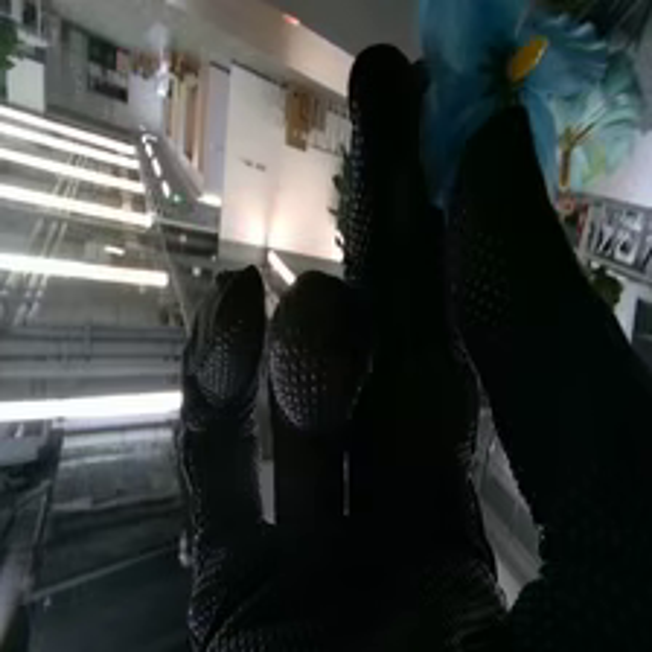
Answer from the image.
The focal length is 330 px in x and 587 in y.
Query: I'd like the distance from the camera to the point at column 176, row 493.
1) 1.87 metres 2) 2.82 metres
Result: 2) 2.82 metres
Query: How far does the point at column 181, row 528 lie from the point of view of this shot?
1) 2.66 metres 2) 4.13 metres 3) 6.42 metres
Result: 1) 2.66 metres
